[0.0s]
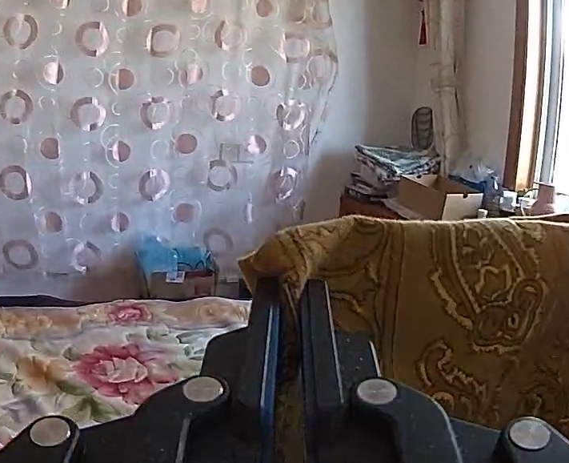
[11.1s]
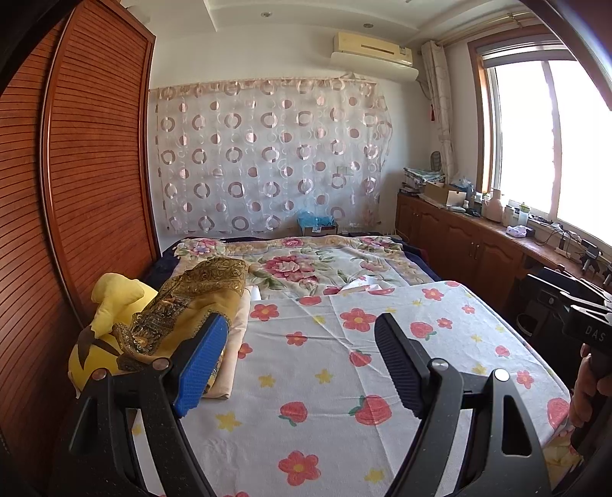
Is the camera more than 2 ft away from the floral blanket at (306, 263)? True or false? True
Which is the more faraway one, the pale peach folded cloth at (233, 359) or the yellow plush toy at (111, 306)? The yellow plush toy
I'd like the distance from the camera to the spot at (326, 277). 3.6 ft
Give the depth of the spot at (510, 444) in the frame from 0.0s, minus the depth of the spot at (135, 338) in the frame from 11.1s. -0.7 ft
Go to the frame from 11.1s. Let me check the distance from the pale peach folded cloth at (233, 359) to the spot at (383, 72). 8.0 ft
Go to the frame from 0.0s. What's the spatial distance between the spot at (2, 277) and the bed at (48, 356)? 3.3 ft
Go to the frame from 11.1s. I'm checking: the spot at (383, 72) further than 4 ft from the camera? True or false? True
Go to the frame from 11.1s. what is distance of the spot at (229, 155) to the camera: 6.1 ft
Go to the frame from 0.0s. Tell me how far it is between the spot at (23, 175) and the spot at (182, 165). 2.3 ft
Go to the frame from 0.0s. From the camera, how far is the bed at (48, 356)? 3.7 ft
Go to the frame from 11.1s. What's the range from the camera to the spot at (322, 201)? 6.9 ft
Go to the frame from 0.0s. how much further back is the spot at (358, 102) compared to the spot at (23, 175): 1.9 ft
